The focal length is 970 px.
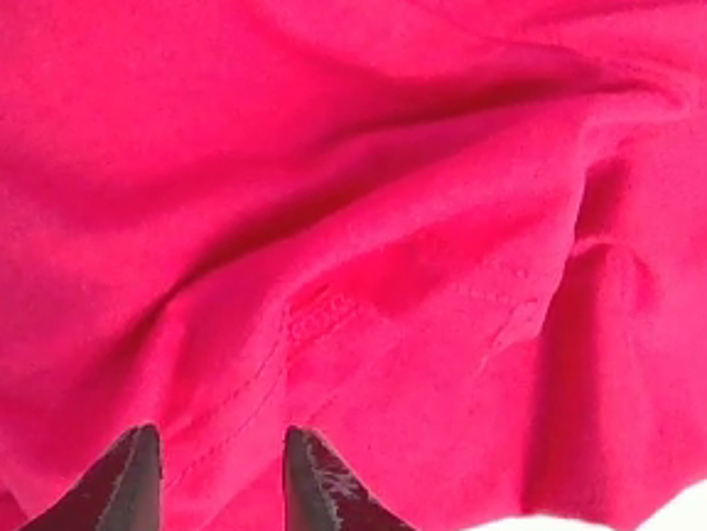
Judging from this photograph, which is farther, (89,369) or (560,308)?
(560,308)

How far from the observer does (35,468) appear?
0.195 m

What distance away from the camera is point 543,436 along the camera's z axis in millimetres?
254

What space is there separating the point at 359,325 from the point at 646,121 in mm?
77

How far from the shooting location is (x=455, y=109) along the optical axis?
8.51 inches

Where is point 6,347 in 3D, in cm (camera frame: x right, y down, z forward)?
(-7.3, 1.8, 19.1)

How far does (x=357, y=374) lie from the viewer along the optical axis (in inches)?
8.86

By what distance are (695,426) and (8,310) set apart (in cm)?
18.6

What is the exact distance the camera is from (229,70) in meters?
0.197

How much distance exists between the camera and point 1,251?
0.187 m

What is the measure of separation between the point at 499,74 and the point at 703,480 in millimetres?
140

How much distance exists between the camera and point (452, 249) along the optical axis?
209mm

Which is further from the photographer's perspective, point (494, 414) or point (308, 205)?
point (494, 414)

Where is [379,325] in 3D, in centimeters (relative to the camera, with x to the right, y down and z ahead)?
(0.5, 1.5, 21.9)

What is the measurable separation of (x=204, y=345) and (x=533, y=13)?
0.098 metres

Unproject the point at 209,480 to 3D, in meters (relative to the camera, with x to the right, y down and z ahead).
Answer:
(-0.033, 0.049, 0.210)

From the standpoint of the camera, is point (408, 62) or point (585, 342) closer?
point (408, 62)

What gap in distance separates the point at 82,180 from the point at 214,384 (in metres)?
0.052

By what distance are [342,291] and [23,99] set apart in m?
0.082

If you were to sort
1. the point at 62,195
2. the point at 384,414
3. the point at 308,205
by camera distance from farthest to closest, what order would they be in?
the point at 384,414 > the point at 308,205 > the point at 62,195

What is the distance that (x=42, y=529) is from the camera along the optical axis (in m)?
0.094

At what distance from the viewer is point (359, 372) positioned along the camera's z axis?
225 millimetres

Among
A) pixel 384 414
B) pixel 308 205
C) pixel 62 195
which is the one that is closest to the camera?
pixel 62 195
